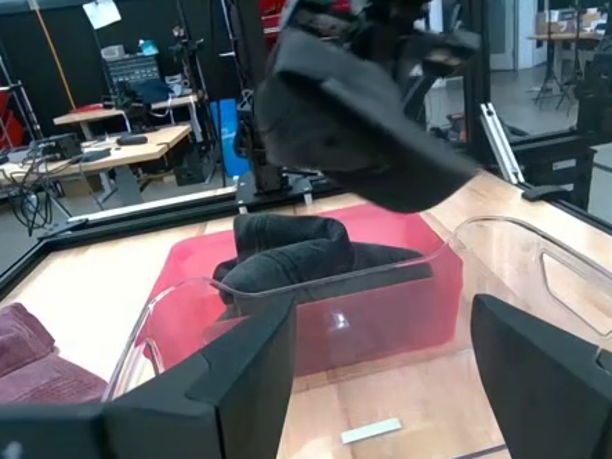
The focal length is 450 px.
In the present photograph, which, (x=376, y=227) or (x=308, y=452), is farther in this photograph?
(x=376, y=227)

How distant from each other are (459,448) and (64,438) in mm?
296

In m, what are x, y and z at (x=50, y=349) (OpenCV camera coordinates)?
(-0.238, 0.113, 0.437)

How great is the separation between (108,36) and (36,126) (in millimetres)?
926

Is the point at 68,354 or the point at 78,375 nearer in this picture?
the point at 78,375

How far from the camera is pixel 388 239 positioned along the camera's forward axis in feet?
1.62

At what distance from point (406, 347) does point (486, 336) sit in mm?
291

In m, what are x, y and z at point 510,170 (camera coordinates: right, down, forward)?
(0.329, -0.094, 0.692)

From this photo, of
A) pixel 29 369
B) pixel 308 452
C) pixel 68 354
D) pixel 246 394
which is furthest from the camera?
pixel 68 354

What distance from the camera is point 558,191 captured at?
595 mm

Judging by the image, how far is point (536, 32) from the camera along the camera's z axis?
150.71 inches

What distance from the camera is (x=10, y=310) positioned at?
0.43m

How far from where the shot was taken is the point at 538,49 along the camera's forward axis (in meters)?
3.89

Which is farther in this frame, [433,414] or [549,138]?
[549,138]

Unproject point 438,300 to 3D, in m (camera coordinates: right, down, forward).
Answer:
(0.109, 0.058, 0.356)

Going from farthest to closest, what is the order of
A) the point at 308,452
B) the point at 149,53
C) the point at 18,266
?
1. the point at 149,53
2. the point at 18,266
3. the point at 308,452

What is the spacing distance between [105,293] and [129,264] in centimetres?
8.0

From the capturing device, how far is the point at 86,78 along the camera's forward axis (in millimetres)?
3689

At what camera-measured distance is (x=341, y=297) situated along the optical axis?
1.123 feet

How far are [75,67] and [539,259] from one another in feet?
13.18

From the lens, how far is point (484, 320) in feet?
0.31

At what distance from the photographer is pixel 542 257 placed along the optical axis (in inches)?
18.17

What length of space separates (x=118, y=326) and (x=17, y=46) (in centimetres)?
401.5
